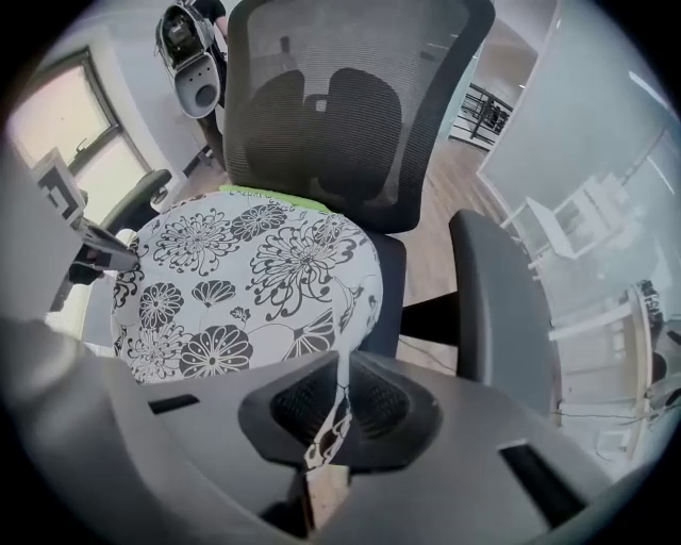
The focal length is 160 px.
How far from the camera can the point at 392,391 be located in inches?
2.43

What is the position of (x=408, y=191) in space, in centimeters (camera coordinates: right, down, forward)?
(11.9, -14.9, 26.6)

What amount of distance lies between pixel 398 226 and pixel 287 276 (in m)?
0.273

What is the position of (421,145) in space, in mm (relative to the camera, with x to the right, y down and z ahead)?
(127, -206, 205)

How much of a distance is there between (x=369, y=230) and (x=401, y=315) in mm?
203

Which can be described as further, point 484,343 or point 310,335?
point 310,335

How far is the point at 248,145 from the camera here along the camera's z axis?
0.270 meters

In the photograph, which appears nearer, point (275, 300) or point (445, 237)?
point (275, 300)

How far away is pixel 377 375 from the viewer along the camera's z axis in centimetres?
7.2

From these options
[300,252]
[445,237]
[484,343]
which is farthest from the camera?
[445,237]

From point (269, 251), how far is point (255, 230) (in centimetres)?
5.2

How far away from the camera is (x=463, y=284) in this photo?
102 millimetres

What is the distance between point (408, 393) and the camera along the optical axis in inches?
2.15

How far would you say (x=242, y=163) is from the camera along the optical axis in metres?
0.301

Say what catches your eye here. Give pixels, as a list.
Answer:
- backrest (350, 108)

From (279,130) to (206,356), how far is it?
1.279 feet

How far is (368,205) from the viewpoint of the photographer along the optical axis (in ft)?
1.063

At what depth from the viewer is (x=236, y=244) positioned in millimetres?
204
